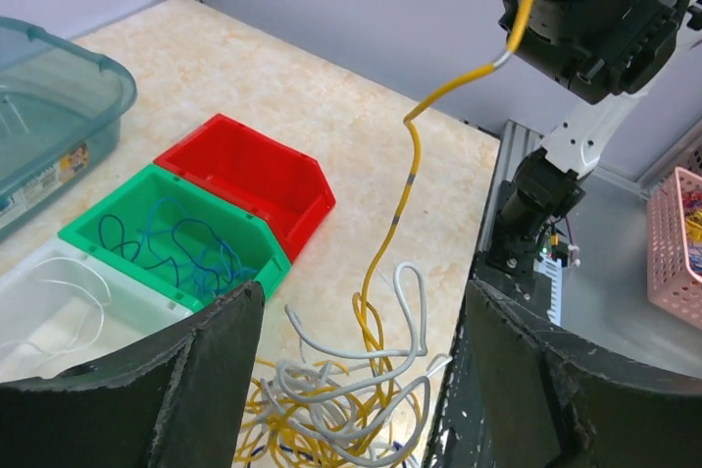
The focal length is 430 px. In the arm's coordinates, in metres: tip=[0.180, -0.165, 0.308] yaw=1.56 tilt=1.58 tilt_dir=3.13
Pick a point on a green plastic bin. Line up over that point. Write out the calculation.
Green plastic bin: pixel (149, 230)
Spot straight below the gripper: below the picture
Offset right in the picture ≈ -0.180 m
Offset up in the picture ≈ 0.219 m
Picture right, in the arm's axes = (cos(yaw), sin(yaw)) = (cos(1.56), sin(1.56)) = (0.011, 1.000)
Picture up, in the arm's axes = (-sin(yaw), cos(yaw)) = (-1.000, 0.011)
Move = offset right × picture right + offset up × picture up = -0.180 × (0.011, 1.000) + 0.219 × (-1.000, 0.011) = (-0.221, -0.178) m
New position = tip + move = (0.180, -0.165) + (-0.221, -0.178) = (-0.041, -0.343) m
Distance to move = √((-0.221)² + (-0.178)²) = 0.284 m
Lined up before the move (within 0.02 m)? 0.284 ≥ 0.02, so no
